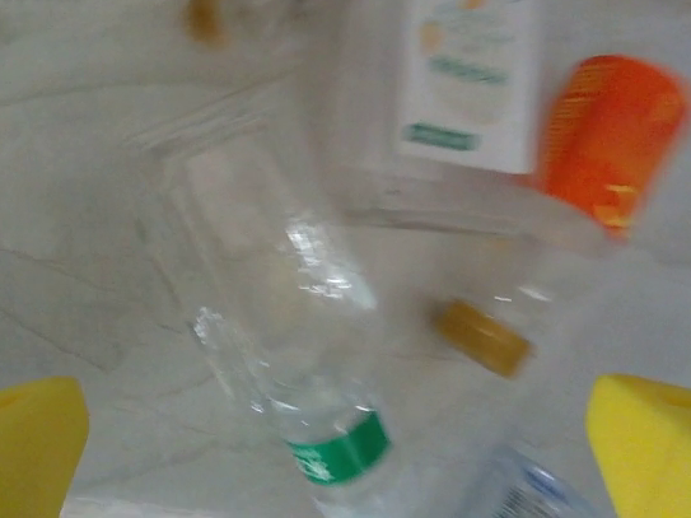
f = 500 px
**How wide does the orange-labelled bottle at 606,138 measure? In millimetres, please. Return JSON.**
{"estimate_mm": 53}

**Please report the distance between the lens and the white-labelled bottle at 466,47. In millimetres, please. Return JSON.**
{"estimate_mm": 180}

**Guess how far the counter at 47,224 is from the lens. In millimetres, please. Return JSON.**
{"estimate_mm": 170}

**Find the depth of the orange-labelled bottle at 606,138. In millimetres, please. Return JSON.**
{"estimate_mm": 210}

